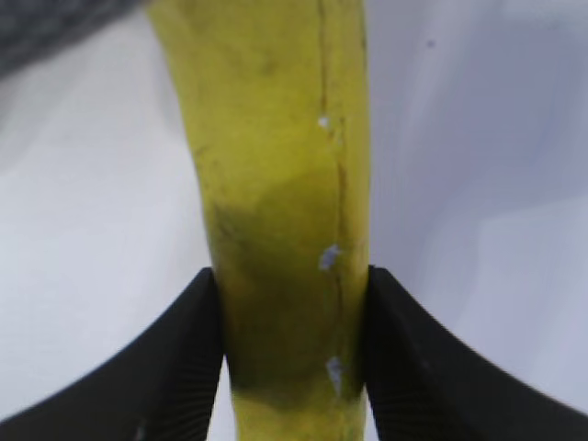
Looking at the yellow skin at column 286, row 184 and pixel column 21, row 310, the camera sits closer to the yellow skin at column 286, row 184.
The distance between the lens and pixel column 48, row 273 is 14.1 centimeters.
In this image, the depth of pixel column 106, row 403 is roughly 6.4 centimeters.
